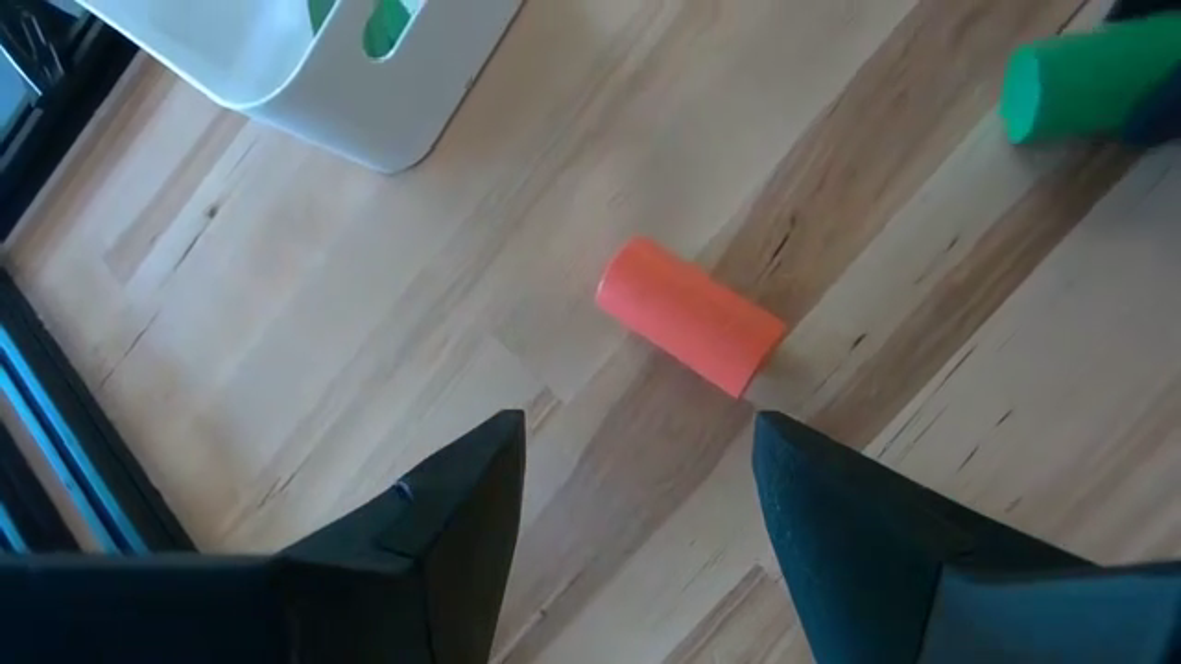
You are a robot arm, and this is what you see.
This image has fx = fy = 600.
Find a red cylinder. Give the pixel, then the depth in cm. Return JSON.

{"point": [692, 320], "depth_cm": 19.8}

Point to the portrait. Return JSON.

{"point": null}

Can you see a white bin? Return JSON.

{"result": true}

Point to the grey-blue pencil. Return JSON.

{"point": null}

